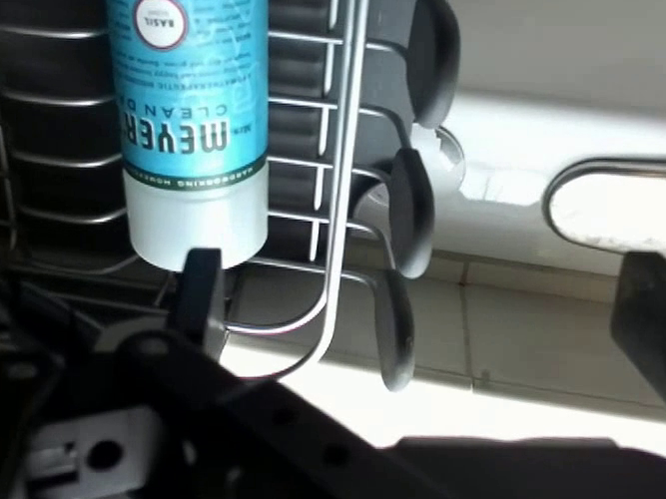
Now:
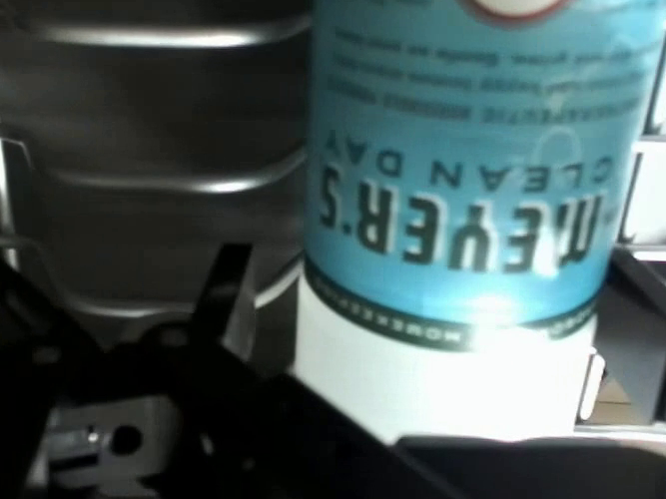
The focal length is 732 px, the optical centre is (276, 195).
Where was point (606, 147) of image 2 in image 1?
[218, 100]
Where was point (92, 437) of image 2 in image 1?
on the gripper
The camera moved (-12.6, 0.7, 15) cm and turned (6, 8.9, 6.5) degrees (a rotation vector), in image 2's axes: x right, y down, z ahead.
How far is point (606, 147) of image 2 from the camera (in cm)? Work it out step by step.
Match in image 1: (218, 100)
Lens distortion: small
Without the rotation = (218, 100) rotated by (-6, -8.9, -6.5) degrees = (96, 190)
Disparity in x = 96 - 606 = -510 px
Pixels from centre = 96 - 276 = -180 px
Depth = (focal length * move right - pixels from centre * move ahead) / disparity = (732 * (-12.6) - (-180) * 15) / (-510) = (-9223.2 - (-2700)) / (-510) = -6523.2 / (-510) = 12.8 cm
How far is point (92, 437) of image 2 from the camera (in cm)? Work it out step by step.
Match in image 1: it moves with the camera, so can't triangulate
Estimated depth: about 11.1 cm
